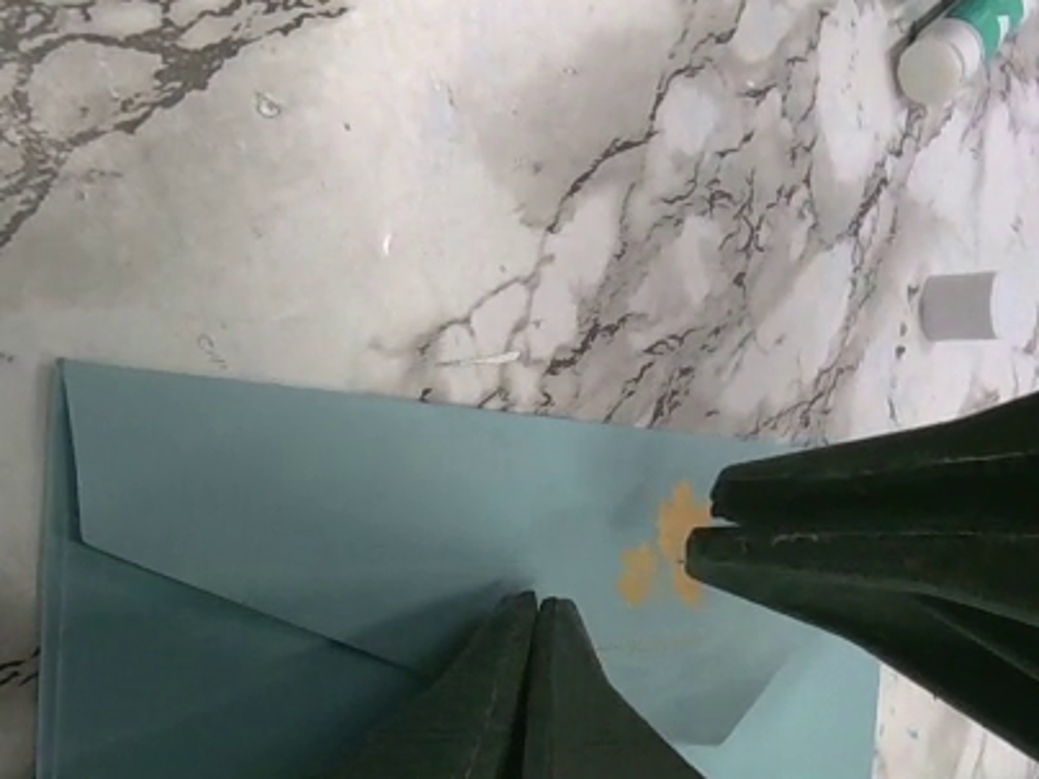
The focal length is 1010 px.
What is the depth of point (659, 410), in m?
0.186
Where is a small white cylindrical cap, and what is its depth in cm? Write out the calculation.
Position in the image: (963, 307)
Endpoints: (975, 340), (979, 274)
Size in pixels = √((979 - 975)² + (340 - 274)²) = 66 px
Physical size ≈ 1.9 cm
Depth = focal length · physical size / size in pixels = 1010 · 1.9 / 66 = 29.1 cm
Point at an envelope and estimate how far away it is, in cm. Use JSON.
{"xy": [271, 559], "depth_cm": 11.9}
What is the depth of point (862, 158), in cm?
25.7
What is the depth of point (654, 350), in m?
0.184
